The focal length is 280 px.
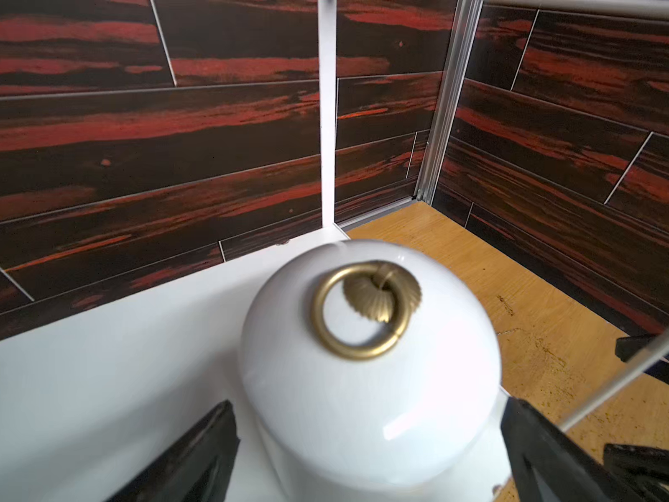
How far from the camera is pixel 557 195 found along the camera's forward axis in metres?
0.475

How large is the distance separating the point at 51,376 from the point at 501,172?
0.658 meters

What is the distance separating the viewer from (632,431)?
30.6 centimetres

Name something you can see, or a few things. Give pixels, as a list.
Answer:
- white canister (368, 361)

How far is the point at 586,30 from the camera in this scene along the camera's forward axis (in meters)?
0.370

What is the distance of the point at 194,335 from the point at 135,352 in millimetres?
28

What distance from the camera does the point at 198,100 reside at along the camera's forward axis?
13.81 inches

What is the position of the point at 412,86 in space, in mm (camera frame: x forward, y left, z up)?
(526, -151, 293)

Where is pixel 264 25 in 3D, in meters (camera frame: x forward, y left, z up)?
(0.345, 0.079, 0.248)

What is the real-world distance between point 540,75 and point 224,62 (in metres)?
0.481

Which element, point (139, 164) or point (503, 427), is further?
point (139, 164)

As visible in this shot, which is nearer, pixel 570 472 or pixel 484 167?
pixel 570 472

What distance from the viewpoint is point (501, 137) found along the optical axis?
0.522 meters

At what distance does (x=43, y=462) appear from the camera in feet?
0.412

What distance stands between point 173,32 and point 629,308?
29.53 inches

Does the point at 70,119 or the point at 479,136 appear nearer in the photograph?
the point at 70,119

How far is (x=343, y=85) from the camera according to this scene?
444 mm

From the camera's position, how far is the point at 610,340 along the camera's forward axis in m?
0.398
